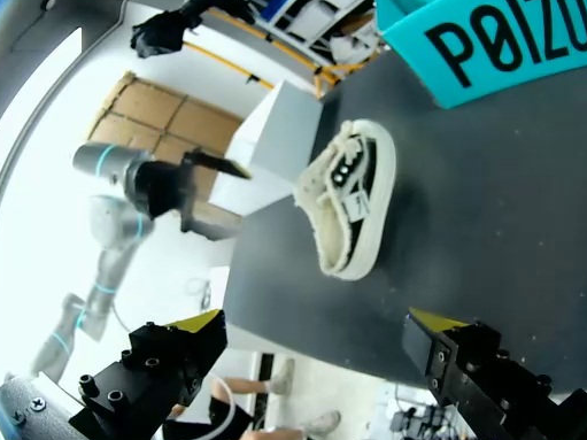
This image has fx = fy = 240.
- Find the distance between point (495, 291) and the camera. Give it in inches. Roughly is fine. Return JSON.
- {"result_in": 6}
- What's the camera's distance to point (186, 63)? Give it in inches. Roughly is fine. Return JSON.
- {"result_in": 68}
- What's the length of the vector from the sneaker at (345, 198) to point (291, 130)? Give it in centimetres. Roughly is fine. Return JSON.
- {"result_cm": 34}
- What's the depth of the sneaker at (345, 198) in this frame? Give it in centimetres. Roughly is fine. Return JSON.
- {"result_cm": 30}
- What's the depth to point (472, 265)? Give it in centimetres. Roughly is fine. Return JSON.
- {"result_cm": 20}
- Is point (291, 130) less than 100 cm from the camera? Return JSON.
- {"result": true}
